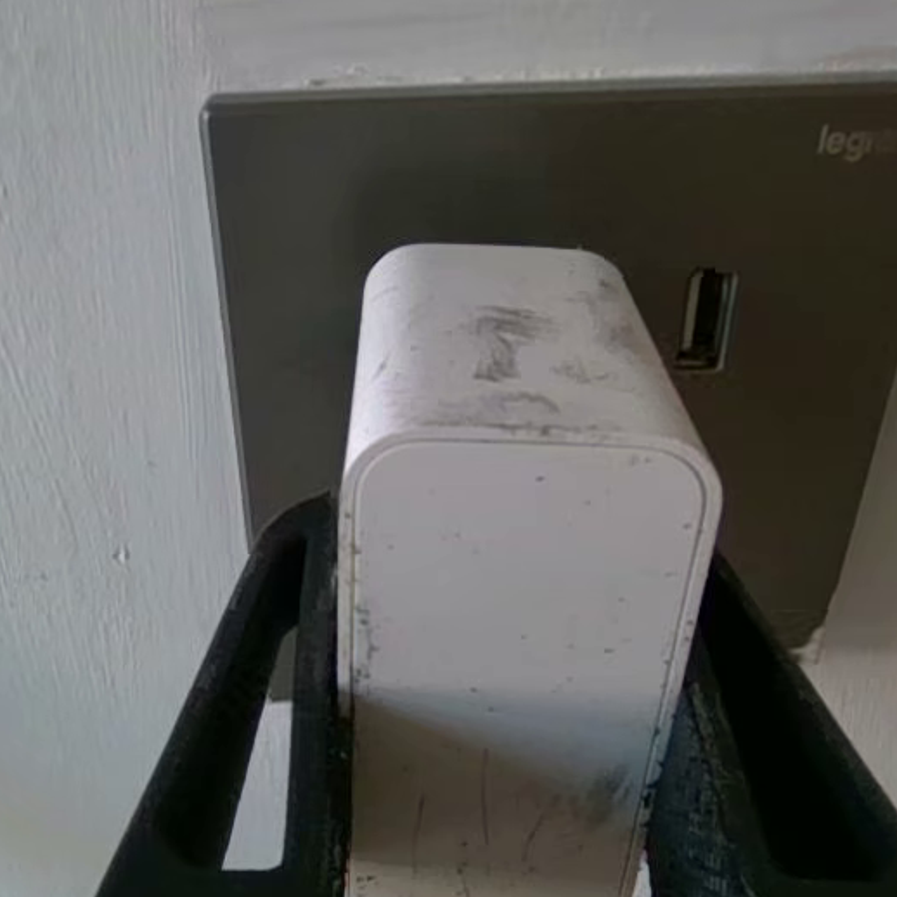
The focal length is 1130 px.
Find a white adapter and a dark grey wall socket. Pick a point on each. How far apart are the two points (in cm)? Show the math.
White adapter: at (532, 487), depth ≈ 8.9 cm
Dark grey wall socket: at (748, 189), depth ≈ 13.5 cm
Difference across the image ≈ 5.2 cm
Depth difference = 13.5 − 8.9 = 4.6 cm
Straight-line distance = √(difference across the image² + depth difference²) = √(5.2² + 4.6²) = 6.9 cm
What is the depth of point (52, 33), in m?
0.13
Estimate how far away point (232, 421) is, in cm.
16.2
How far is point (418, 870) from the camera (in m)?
0.11
